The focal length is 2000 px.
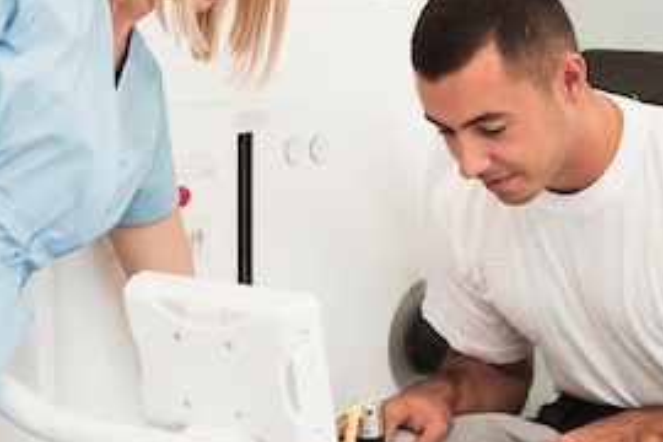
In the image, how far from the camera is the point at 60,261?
206 cm

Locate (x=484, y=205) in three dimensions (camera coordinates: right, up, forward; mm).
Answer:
(171, 18, 2227)

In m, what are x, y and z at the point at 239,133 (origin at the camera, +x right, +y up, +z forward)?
(-0.10, 0.10, 2.25)

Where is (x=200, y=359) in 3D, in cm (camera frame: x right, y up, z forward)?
(-12, -13, 185)

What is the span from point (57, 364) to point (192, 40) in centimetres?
38

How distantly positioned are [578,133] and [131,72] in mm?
464

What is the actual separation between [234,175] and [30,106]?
45 centimetres

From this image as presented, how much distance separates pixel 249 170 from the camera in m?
2.26

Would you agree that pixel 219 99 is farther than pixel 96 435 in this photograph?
Yes

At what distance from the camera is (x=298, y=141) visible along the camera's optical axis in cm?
230

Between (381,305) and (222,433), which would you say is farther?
(381,305)

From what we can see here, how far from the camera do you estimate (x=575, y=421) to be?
7.48 ft

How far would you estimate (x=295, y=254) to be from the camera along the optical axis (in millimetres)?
2319

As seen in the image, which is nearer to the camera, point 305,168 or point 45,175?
point 45,175

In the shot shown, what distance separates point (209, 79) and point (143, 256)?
24 cm

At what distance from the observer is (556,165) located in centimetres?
206

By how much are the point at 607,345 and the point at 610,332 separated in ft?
0.07

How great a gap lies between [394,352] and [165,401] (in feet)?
2.01

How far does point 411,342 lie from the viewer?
248 cm

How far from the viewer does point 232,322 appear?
1803 mm

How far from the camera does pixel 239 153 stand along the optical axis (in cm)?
225
